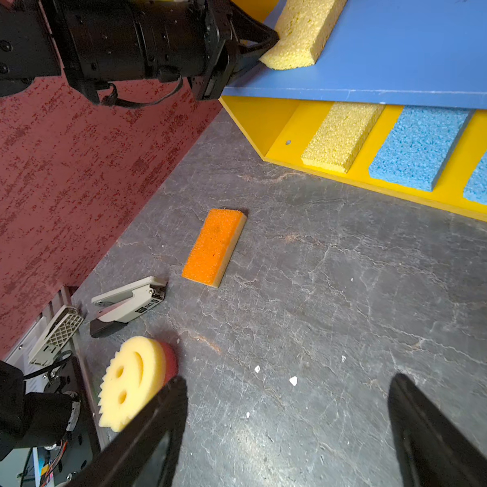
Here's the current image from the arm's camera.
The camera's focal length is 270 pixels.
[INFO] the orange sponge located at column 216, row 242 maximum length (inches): 5
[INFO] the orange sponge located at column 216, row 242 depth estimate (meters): 0.42
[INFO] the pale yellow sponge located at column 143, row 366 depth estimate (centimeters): 35
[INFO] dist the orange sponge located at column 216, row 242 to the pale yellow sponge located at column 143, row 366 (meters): 0.18
